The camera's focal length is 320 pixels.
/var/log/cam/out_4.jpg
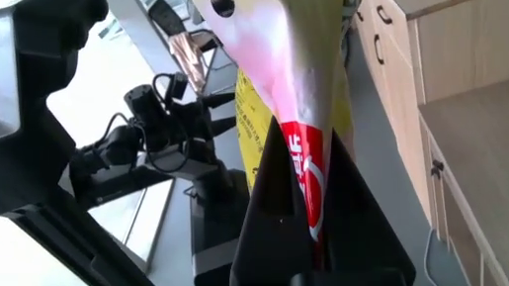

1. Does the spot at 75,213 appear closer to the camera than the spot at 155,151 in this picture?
Yes
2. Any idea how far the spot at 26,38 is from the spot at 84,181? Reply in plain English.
In the real scene, the spot at 26,38 and the spot at 84,181 are separated by 0.555 metres, point to point.
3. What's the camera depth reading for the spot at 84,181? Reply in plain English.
The range from the camera to the spot at 84,181 is 0.694 metres.
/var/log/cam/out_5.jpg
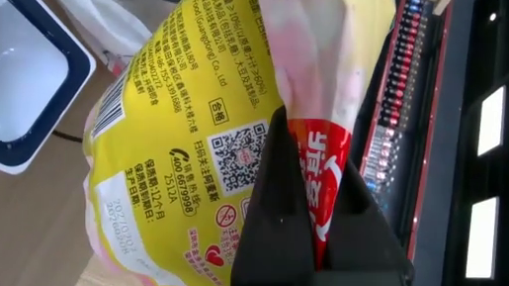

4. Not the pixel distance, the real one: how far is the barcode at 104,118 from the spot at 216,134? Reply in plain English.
The actual distance between the barcode at 104,118 and the spot at 216,134 is close to 0.059 metres.
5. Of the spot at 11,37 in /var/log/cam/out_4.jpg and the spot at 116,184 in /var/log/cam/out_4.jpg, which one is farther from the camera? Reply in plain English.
Measured from the camera, the farther of the spot at 116,184 in /var/log/cam/out_4.jpg and the spot at 11,37 in /var/log/cam/out_4.jpg is the spot at 116,184 in /var/log/cam/out_4.jpg.
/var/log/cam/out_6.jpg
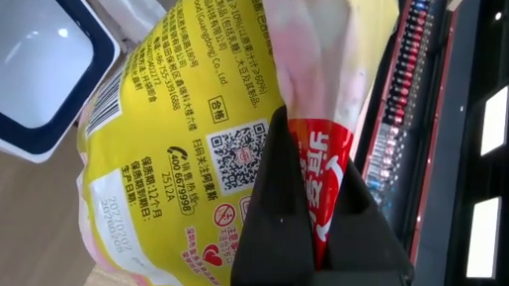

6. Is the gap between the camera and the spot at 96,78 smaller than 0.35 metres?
Yes
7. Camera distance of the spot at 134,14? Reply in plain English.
The distance from the camera to the spot at 134,14 is 0.236 metres.
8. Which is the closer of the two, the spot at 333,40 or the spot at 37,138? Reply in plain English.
In this photo, of the spot at 333,40 and the spot at 37,138, the one closer to the camera is the spot at 333,40.
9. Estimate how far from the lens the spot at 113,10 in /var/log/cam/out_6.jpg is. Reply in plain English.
Seen from the camera, the spot at 113,10 in /var/log/cam/out_6.jpg lies at a depth of 0.233 metres.
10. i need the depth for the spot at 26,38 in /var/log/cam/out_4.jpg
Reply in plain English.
The range from the camera to the spot at 26,38 in /var/log/cam/out_4.jpg is 0.204 metres.
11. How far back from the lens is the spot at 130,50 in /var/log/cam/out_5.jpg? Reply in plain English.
The spot at 130,50 in /var/log/cam/out_5.jpg is at a depth of 0.272 metres.
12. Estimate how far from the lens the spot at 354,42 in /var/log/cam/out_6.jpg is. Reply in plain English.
In camera coordinates, the spot at 354,42 in /var/log/cam/out_6.jpg has a depth of 0.063 metres.
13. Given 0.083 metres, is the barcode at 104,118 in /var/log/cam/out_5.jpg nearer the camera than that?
No
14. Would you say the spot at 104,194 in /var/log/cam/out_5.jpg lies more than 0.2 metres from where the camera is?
No
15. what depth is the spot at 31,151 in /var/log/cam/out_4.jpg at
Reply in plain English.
The spot at 31,151 in /var/log/cam/out_4.jpg lies at roughly 0.262 metres from the camera.
